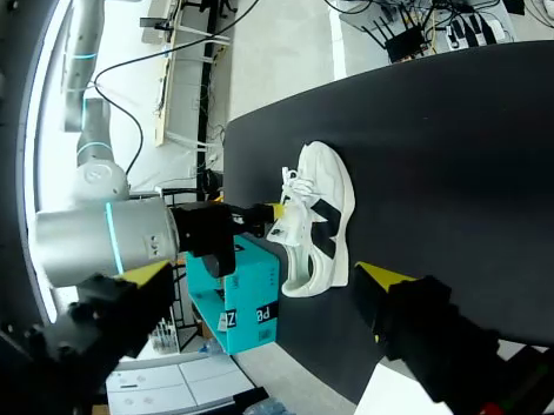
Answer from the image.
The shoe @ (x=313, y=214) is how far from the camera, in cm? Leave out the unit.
42.4
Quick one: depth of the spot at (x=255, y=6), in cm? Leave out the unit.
203.5
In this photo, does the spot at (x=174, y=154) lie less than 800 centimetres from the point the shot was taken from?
yes
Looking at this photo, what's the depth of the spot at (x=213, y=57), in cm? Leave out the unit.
305.6
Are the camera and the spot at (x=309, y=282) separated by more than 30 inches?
no
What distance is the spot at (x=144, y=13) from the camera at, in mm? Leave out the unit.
2421
